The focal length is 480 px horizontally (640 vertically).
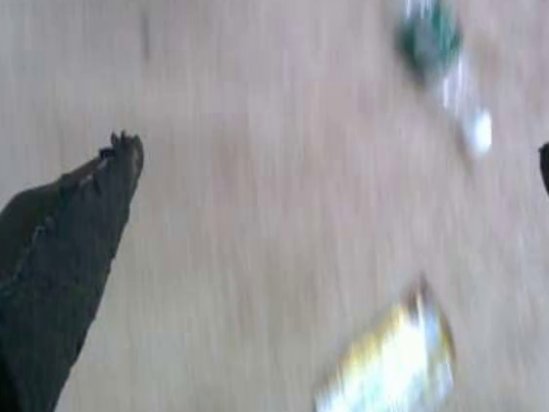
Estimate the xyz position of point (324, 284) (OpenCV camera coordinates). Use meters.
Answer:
(0.045, 0.051, 0.420)

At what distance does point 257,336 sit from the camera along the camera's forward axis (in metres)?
0.376

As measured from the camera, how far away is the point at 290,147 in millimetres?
427

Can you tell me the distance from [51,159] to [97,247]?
0.791 ft

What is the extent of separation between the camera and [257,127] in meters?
0.412

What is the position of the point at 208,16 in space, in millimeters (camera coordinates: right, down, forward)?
(-56, -122, 404)

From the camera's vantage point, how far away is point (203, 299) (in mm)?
357

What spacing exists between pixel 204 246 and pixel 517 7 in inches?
25.15

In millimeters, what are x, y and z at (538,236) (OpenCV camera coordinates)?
(360, 32, 631)

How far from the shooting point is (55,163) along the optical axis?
318 millimetres

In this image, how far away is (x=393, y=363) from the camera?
1.413 feet

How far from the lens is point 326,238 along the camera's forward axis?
0.431 meters

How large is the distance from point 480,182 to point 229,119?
0.348m

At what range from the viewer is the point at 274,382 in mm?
376

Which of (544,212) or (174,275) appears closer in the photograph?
(174,275)

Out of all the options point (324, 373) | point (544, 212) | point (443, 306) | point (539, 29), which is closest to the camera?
point (324, 373)

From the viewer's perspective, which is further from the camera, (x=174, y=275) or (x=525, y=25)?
(x=525, y=25)

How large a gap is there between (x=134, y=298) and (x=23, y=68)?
135 mm

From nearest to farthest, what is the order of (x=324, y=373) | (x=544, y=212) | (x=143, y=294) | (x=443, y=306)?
(x=143, y=294)
(x=324, y=373)
(x=443, y=306)
(x=544, y=212)

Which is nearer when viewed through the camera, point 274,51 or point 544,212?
point 274,51

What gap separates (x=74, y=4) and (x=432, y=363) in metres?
0.387

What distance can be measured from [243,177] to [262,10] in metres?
0.128

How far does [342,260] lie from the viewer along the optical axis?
0.435 m
